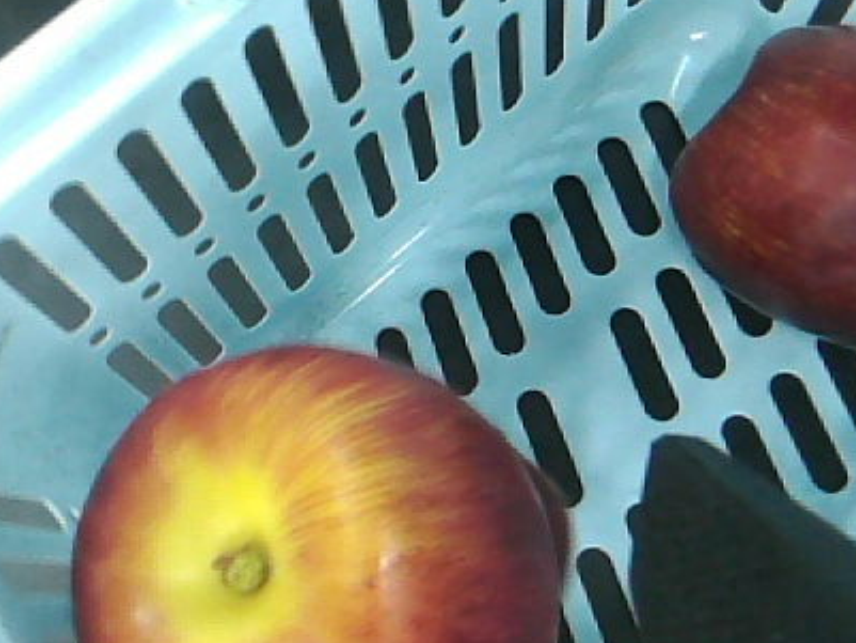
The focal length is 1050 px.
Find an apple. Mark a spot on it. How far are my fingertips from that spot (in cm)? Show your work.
Where the fingertips would meet: pixel (295, 503), depth ≈ 12.0 cm
Apple: pixel (323, 556), depth ≈ 15.7 cm
Forward = object depth − fingertip depth = 15.7 − 12.0 = 3.7 cm
Right of the fingertips ≈ 0.4 cm
Down from the fingertips ≈ 1.7 cm
Total distance = √(forward² + right² + down²) = √(3.7² + 0.4² + 1.7²) = 4.1 cm
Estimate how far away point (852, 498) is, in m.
0.284
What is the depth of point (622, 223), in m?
0.320
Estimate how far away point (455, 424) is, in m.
0.173
